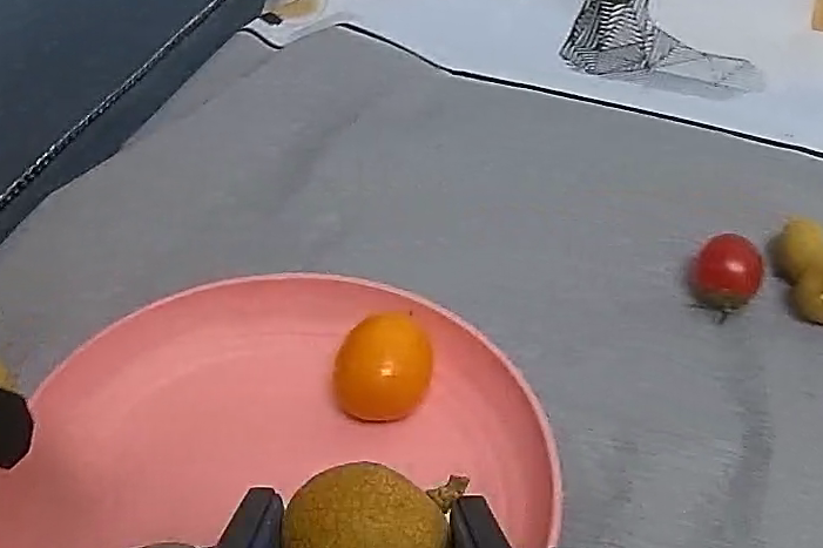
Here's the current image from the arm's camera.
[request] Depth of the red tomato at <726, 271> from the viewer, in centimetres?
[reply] 35 centimetres
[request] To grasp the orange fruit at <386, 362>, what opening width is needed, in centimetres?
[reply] 4 centimetres
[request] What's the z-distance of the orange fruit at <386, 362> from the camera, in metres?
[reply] 0.31 metres
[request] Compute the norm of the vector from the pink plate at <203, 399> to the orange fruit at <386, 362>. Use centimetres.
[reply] 7 centimetres
